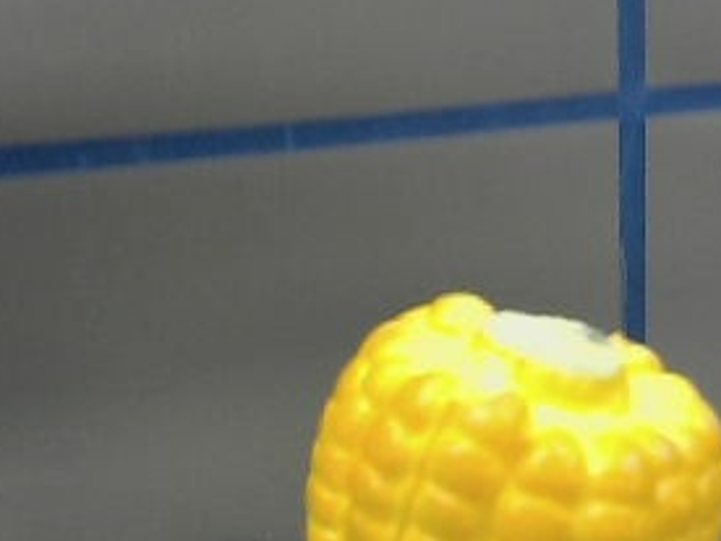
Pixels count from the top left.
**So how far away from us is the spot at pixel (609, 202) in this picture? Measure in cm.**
About 41.7 cm

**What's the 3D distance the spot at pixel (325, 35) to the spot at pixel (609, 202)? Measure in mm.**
About 115 mm

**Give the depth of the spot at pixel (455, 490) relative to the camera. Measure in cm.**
About 12.1 cm

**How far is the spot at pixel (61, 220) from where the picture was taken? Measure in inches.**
About 14.9 in

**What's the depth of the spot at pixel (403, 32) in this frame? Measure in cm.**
About 38.7 cm

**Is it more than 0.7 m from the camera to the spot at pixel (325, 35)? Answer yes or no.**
No

